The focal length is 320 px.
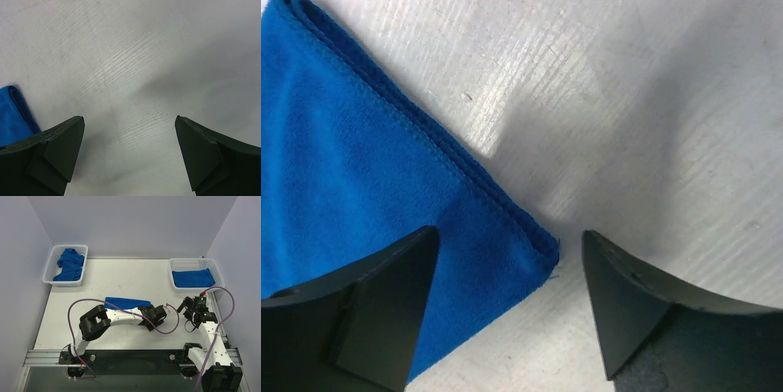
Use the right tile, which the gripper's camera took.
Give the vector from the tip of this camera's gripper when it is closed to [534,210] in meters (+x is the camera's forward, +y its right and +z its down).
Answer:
(0.006, 0.012, -0.012)

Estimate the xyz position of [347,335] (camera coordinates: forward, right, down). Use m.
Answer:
(0.075, -0.041, 0.032)

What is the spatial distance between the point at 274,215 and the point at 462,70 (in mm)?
149

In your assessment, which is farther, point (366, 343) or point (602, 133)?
point (602, 133)

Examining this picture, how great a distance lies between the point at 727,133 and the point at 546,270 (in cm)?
9.6

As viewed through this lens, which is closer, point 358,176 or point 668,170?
point 668,170

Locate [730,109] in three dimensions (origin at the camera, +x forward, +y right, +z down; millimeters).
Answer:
(119, 79, -34)

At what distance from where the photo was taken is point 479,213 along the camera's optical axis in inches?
6.12

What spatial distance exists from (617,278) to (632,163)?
0.06 metres

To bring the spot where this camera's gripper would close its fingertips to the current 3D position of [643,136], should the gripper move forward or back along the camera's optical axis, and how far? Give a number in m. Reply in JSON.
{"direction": "back", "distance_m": 0.019}

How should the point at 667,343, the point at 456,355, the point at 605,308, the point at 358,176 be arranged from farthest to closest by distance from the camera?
1. the point at 456,355
2. the point at 358,176
3. the point at 605,308
4. the point at 667,343

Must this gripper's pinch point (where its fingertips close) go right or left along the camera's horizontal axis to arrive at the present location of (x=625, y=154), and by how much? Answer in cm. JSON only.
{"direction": "right", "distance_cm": 4.9}

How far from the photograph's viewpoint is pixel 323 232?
189mm

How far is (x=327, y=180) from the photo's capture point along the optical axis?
174mm

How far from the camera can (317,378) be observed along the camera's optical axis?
6.8 cm

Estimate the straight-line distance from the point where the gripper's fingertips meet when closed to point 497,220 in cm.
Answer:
1.0

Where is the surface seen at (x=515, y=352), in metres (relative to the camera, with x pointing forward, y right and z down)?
(0.196, -0.003, 0.094)

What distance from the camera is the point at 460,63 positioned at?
13.7 cm

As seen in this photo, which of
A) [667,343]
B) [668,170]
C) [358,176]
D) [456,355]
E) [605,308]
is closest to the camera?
[667,343]

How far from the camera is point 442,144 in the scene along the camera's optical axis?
148mm

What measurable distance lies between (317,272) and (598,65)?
20.3 centimetres

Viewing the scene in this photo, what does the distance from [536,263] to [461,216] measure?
0.04 meters

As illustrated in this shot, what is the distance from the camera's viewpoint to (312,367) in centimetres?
6.5

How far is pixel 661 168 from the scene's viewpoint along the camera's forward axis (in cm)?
13.4

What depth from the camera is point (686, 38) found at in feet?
0.37

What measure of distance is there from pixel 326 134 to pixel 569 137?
0.12m

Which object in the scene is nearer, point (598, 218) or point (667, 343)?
point (667, 343)
